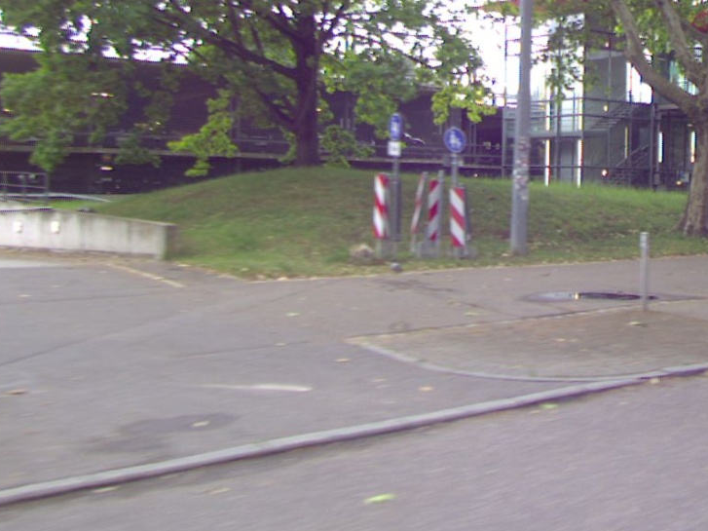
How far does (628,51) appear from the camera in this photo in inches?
792

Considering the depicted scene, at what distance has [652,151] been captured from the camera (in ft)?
146

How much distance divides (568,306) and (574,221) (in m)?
10.1

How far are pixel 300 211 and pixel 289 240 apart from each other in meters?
2.01

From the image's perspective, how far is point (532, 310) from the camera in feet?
36.2

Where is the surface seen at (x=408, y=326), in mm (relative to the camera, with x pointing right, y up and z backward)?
(570, -599, -9919)

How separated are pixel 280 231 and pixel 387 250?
2.28m

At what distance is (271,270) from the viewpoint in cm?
1417

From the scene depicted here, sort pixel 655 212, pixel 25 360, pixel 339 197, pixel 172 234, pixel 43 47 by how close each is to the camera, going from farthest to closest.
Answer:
pixel 655 212, pixel 43 47, pixel 339 197, pixel 172 234, pixel 25 360

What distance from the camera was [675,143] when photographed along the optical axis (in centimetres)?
5015

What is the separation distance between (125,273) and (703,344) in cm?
811

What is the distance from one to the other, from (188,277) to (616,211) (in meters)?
12.8

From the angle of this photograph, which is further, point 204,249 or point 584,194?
point 584,194

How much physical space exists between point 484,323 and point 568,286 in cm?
344

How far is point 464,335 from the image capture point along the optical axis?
9386 millimetres

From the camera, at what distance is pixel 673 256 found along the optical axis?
17362 mm

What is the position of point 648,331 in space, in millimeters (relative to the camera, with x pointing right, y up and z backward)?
(2953, -651, -9488)

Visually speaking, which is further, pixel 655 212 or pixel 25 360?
pixel 655 212

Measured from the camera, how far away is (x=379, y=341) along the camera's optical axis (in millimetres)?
9064

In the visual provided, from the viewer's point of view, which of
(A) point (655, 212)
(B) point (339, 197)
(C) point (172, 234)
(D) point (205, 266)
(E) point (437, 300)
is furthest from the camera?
(A) point (655, 212)

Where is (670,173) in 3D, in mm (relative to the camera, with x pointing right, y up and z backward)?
(15350, 4237, -45276)

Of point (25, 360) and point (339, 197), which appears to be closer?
point (25, 360)

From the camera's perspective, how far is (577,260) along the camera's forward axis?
54.6ft
